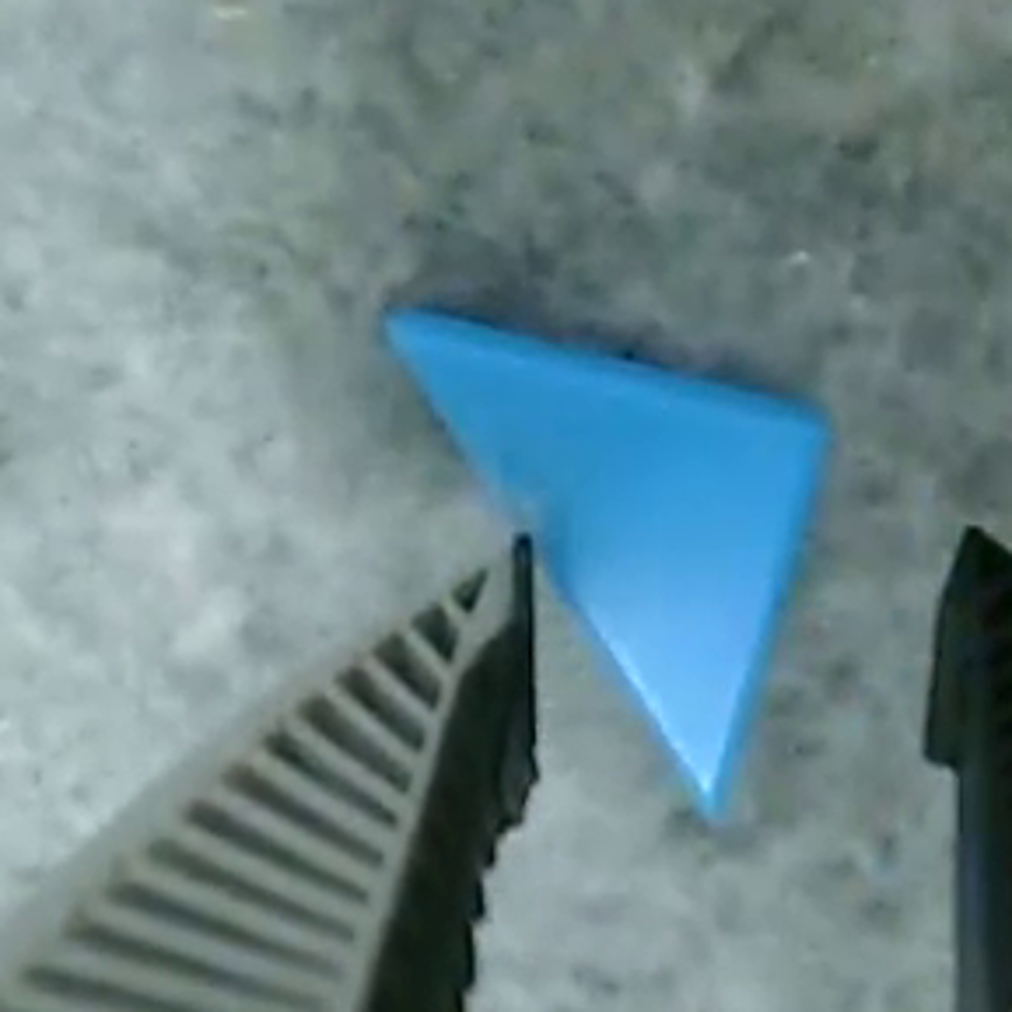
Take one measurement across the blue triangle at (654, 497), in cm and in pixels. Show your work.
Actual size: about 2.3 cm
Opposite edges: (551, 567), (799, 401)
Size in the image = sqrt((799 - 551)^2 + (567 - 401)^2) = 298 px
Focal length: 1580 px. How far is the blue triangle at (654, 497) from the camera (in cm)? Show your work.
Distance from the camera = focal length * actual size / size in the image = 1580 * 2.3 / 298 = 12.2 cm
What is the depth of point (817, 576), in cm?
12.9
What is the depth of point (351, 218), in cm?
12.2
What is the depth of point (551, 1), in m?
0.117
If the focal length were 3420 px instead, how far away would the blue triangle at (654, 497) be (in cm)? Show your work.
Distance from the camera = focal length * actual size / size in the image = 3420 * 2.3 / 298 = 26.4 cm
